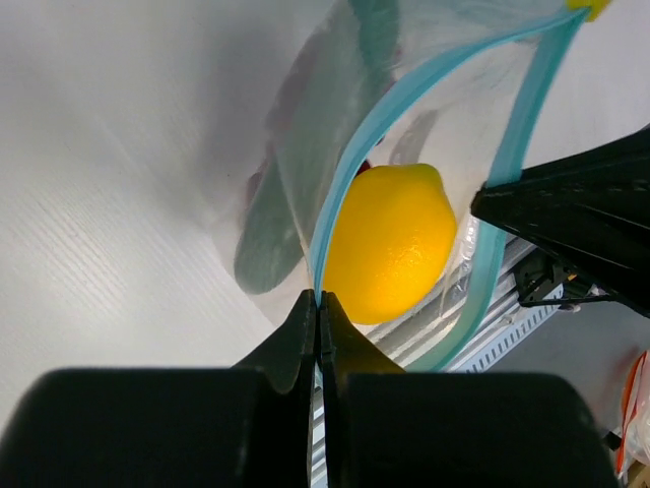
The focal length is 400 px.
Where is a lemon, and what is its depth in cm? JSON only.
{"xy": [391, 242], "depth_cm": 17.1}
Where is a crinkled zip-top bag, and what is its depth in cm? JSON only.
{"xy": [305, 132], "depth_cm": 31.3}
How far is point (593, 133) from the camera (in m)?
0.477
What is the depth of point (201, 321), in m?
0.336
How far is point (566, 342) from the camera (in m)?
0.586
